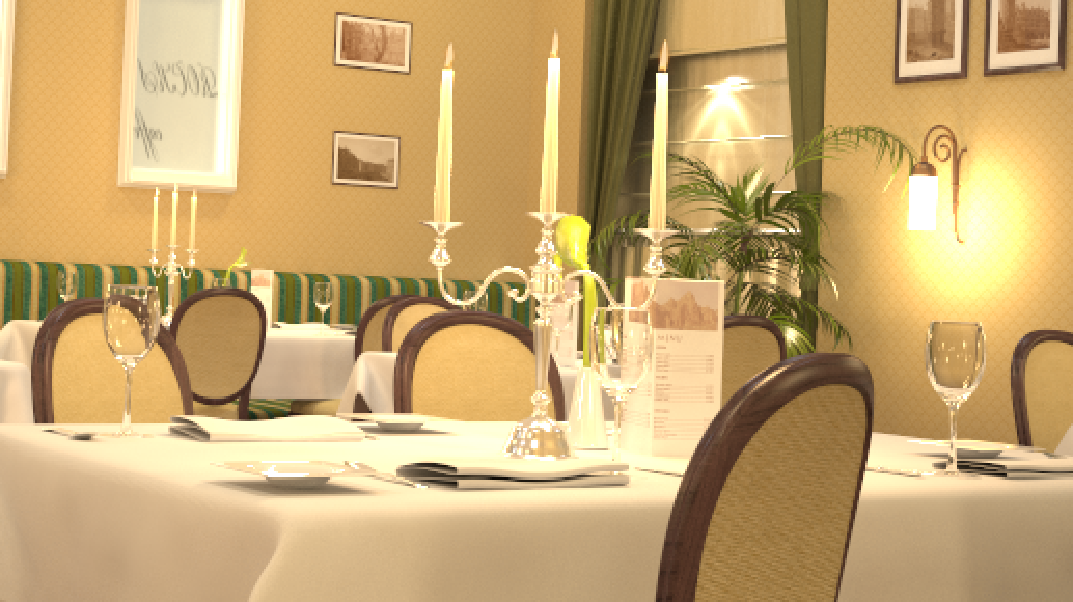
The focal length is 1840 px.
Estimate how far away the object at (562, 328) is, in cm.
605.2
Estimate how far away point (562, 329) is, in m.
5.709
